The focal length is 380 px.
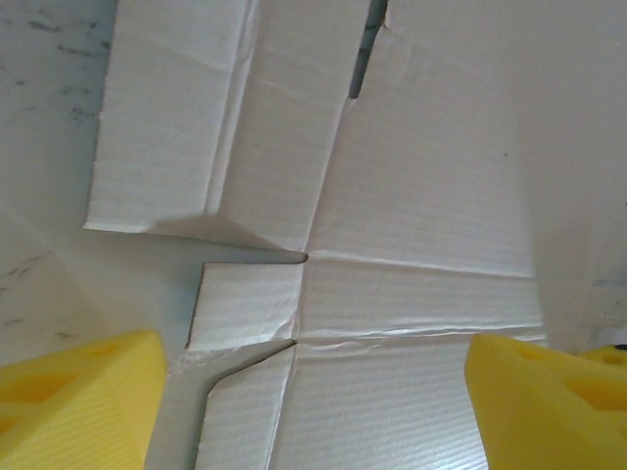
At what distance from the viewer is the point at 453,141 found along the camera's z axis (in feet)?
0.429

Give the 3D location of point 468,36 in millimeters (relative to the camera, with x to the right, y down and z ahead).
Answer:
(50, -63, 122)

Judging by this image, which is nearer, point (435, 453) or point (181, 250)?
point (181, 250)

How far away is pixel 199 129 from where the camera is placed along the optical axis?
87 mm

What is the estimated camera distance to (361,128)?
0.110 meters

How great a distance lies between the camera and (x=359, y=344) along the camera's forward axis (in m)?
0.132

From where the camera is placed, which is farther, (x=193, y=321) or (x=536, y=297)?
(x=536, y=297)

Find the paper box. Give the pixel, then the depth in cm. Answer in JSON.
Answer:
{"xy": [420, 176], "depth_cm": 12.7}

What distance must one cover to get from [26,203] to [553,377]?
10.5 centimetres

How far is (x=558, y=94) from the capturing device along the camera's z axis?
155mm

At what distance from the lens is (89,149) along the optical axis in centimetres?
7.7

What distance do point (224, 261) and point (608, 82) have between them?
0.621 ft

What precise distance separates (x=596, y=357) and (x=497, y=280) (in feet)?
0.364

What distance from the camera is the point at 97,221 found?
0.082m

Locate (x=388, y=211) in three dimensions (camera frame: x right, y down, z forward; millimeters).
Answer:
(25, -7, 124)

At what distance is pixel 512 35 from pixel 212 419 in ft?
0.522

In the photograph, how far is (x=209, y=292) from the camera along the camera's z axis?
0.325 feet

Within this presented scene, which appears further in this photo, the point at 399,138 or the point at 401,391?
the point at 401,391
